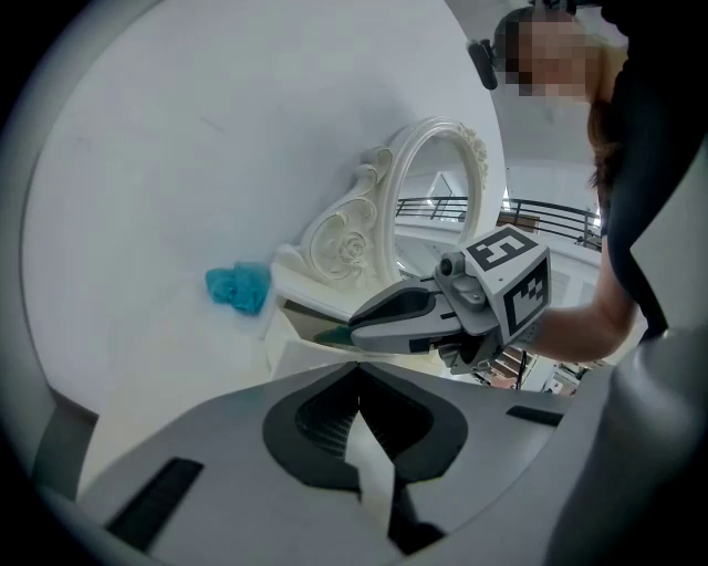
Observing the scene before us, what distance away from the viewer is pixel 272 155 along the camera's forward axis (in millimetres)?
245

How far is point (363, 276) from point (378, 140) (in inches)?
13.48

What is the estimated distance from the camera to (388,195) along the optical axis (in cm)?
33.8

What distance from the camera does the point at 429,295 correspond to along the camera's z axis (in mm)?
166

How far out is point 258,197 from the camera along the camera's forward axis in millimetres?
260

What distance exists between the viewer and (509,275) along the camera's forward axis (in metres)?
0.096

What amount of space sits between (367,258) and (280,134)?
1.032 feet

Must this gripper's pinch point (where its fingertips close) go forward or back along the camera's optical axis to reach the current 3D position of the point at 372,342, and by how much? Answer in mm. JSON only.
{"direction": "forward", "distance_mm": 38}

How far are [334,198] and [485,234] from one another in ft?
0.954

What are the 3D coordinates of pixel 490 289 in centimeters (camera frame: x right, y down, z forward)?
(9.7, 0.5, 10.1)

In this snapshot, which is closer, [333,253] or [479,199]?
[333,253]

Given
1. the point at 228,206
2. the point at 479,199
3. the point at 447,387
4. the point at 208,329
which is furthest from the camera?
the point at 479,199

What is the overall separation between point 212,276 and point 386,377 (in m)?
0.292

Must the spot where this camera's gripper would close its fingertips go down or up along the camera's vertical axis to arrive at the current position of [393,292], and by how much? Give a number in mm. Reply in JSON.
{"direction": "up", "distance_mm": 42}

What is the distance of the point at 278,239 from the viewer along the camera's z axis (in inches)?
11.87

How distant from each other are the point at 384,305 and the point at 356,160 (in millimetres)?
339

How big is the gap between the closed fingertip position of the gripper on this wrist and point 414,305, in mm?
95

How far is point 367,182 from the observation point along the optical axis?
32.1cm

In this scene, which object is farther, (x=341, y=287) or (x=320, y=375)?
(x=341, y=287)

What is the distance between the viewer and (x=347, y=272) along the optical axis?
360 mm

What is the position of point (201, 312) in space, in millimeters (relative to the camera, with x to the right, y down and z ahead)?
(-242, 48, 209)

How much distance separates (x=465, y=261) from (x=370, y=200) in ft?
0.828

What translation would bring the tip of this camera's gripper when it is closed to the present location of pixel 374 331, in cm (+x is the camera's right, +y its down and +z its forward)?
(1.0, -0.8, 3.9)

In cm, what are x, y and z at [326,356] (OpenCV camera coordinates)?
(-2.4, 6.4, 13.6)

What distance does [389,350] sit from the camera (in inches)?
5.86

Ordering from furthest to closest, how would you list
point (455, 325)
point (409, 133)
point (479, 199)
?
1. point (479, 199)
2. point (409, 133)
3. point (455, 325)

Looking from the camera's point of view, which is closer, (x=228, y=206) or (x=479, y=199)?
(x=228, y=206)
